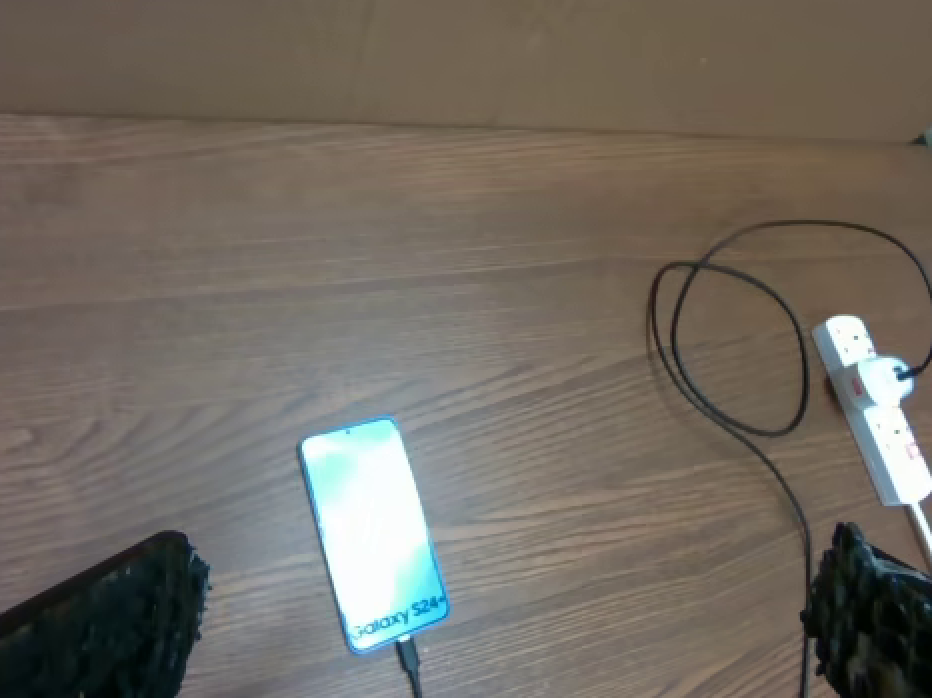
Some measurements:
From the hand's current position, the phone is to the left.
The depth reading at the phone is 48 cm.
